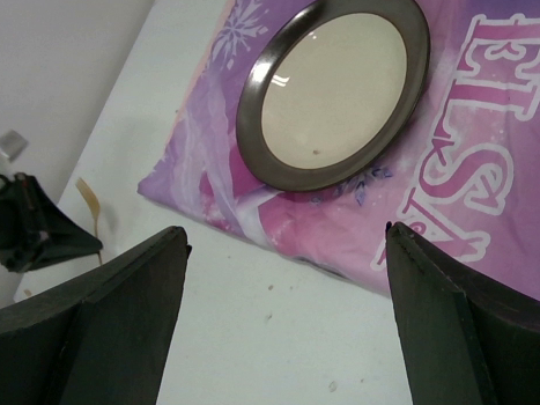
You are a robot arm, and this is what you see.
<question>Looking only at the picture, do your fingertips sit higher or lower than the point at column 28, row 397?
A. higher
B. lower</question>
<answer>A</answer>
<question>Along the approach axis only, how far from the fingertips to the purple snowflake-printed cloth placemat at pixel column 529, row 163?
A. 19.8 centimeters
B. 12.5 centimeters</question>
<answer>B</answer>
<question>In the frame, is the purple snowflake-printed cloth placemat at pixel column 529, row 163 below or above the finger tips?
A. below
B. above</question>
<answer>B</answer>
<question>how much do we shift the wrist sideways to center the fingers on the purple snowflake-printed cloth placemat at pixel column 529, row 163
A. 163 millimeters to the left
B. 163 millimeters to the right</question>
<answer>B</answer>
